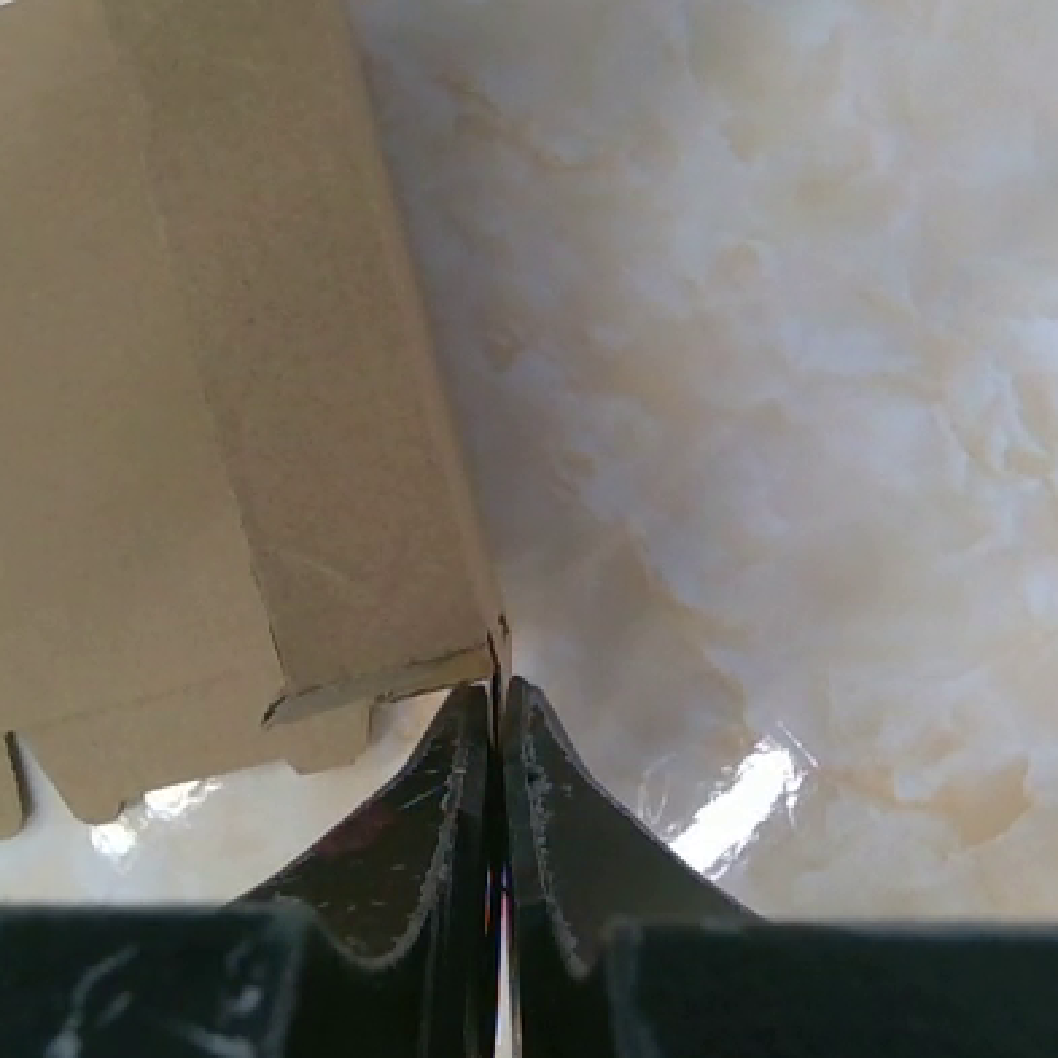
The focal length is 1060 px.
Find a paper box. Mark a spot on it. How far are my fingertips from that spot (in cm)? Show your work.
Where the fingertips would meet: pixel (501, 712), depth: about 14.9 cm
Paper box: pixel (100, 310), depth: about 21.1 cm
Ahead = object depth - fingertip depth = 21.1 - 14.9 = 6.2 cm
Right of the fingertips: about -8.2 cm
Down from the fingertips: about -7.2 cm
Straight-line distance = sqrt(ahead^2 + right^2 + down^2) = sqrt(6.2^2 + (-8.2)^2 + (-7.2)^2) = 12.6 cm
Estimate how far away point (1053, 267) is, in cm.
20.8
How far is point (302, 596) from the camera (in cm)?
11.9
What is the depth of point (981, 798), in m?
0.213
